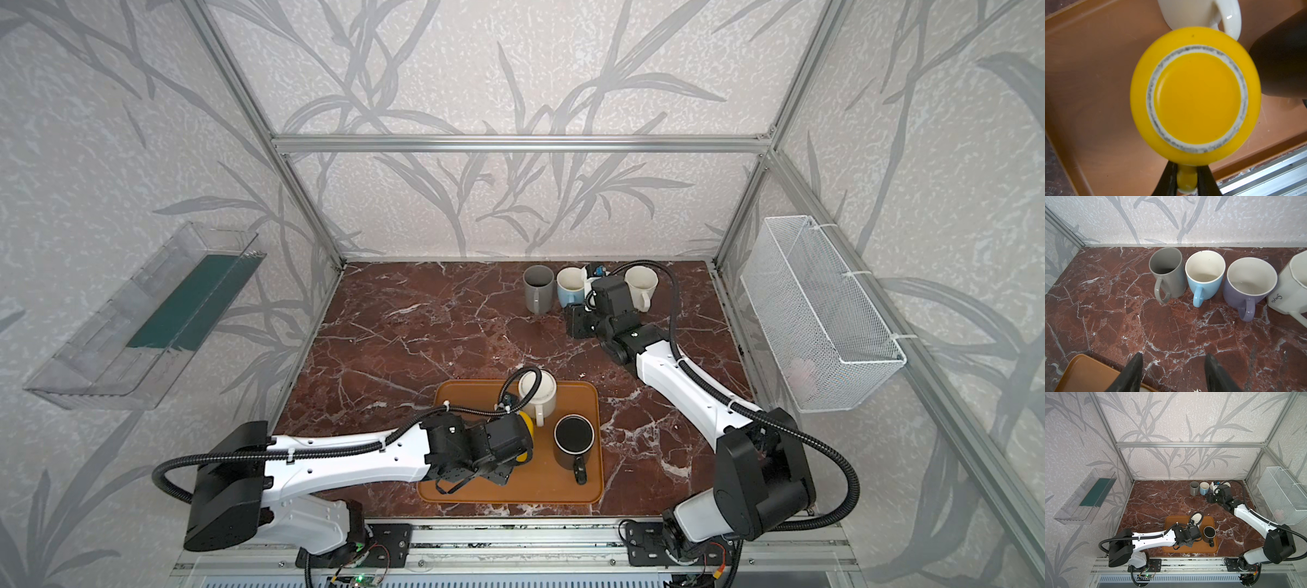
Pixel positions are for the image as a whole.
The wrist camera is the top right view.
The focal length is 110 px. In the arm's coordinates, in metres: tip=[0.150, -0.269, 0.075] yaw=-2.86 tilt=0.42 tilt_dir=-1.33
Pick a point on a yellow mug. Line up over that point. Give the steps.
Yellow mug: pixel (1196, 98)
Spot straight below the gripper: (1186, 160)
Offset right in the picture ≈ 0.004 m
Offset up in the picture ≈ 0.051 m
Picture right, in the arm's axes = (cos(yaw), sin(yaw)) = (cos(-2.86), sin(-2.86)) = (-0.961, -0.278)
Picture up, in the arm's axes = (-sin(yaw), cos(yaw)) = (0.278, -0.961)
Move = offset right · picture right + offset up · picture up = 0.004 · (-0.961, -0.278) + 0.051 · (0.278, -0.961) = (0.010, -0.050) m
New position = tip + move = (0.150, -0.269) + (0.010, -0.050) = (0.160, -0.319) m
Length of the move = √(0.010² + (-0.050)²) = 0.051 m
Lined up to begin with (within 0.02 m)? 0.051 ≥ 0.02, so no
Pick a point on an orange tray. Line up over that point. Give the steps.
Orange tray: pixel (1088, 74)
Spot straight below the gripper: (1186, 160)
Offset right in the picture ≈ -0.133 m
Offset up in the picture ≈ 0.075 m
Picture right, in the arm's axes = (cos(yaw), sin(yaw)) = (cos(-2.86), sin(-2.86)) = (-0.961, -0.278)
Picture up, in the arm's axes = (-sin(yaw), cos(yaw)) = (0.278, -0.961)
Move = offset right · picture right + offset up · picture up = -0.133 · (-0.961, -0.278) + 0.075 · (0.278, -0.961) = (0.149, -0.035) m
New position = tip + move = (0.150, -0.269) + (0.149, -0.035) = (0.299, -0.304) m
Length of the move = √(0.149² + (-0.035)²) = 0.153 m
Lined up to begin with (within 0.02 m)? 0.153 ≥ 0.02, so no
